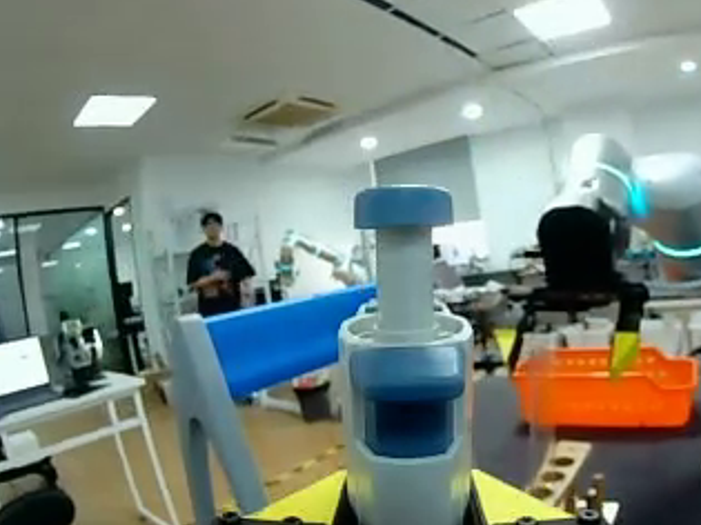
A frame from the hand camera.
| measured depth of point (83,119) (centimetres) | 333 |
| distance between point (421,114) and point (18,221) (centimetres) | 480 |
| point (18,221) distance from viewpoint (centimetres) | 460 |
| spatial distance point (470,83) to point (21,423) (centimetres) | 417 |
| depth excess of point (470,83) over point (196,437) (centimetres) | 368 |
